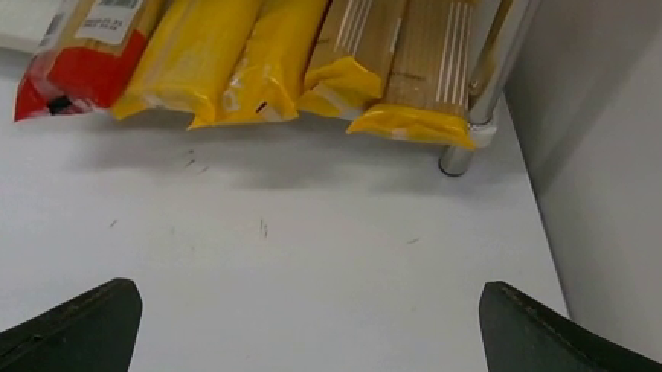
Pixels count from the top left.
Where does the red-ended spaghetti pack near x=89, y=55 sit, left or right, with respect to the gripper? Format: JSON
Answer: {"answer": "left"}
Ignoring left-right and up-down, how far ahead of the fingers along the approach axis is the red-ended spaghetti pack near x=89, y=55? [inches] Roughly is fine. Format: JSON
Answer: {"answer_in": 11}
